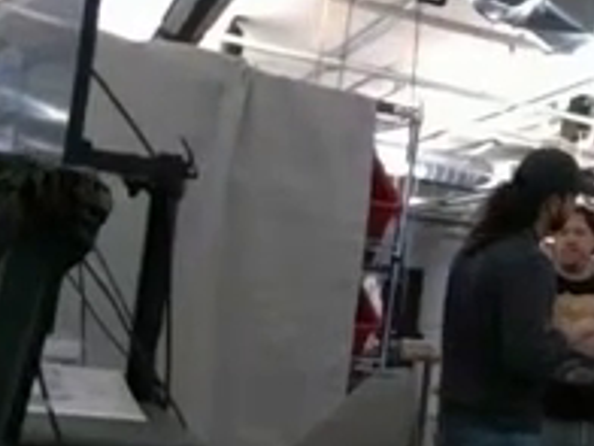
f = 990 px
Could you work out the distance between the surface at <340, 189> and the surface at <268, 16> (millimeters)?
About 2866 mm.

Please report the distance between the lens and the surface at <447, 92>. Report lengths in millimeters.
The depth is 5480 mm.

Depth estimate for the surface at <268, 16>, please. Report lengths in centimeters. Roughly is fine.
Looks like 521 cm.

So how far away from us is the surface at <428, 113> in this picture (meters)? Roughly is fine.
It's 5.55 m away.

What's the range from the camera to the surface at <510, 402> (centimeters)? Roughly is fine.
260 cm from the camera.

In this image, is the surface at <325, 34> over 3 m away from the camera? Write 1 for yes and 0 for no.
1

